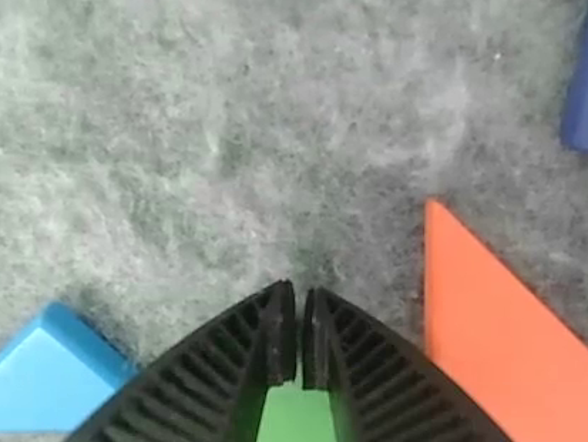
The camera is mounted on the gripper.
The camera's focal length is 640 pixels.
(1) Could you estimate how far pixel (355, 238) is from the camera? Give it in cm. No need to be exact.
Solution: 12
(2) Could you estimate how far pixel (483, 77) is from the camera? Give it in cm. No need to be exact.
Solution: 11
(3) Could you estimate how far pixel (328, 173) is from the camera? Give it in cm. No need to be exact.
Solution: 12
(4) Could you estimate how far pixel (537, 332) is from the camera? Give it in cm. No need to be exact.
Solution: 12
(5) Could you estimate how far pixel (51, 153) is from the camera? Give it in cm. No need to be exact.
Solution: 12
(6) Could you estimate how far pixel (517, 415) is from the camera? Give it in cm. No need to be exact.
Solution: 12
